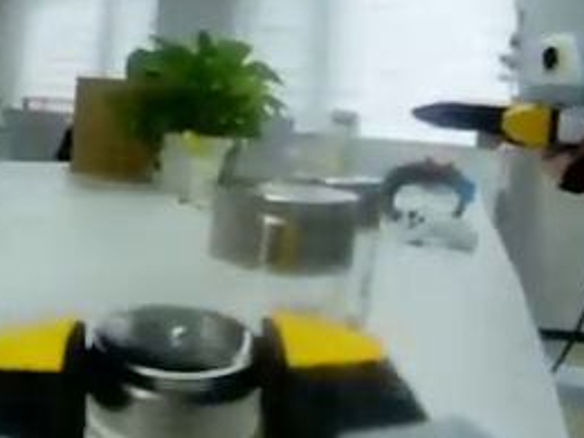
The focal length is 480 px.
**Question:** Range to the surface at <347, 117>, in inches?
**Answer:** around 43.5in

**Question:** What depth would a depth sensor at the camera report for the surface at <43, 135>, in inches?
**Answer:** around 78.9in

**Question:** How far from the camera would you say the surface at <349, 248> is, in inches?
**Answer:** around 6.7in

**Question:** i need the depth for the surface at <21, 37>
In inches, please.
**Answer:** around 143.5in

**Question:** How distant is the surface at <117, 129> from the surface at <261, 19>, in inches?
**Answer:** around 75.9in

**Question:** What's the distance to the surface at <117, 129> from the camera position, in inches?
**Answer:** around 42.1in

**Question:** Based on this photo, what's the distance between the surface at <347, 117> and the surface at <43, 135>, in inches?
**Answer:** around 63.2in

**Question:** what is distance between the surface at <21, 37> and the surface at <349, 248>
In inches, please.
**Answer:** around 182.3in

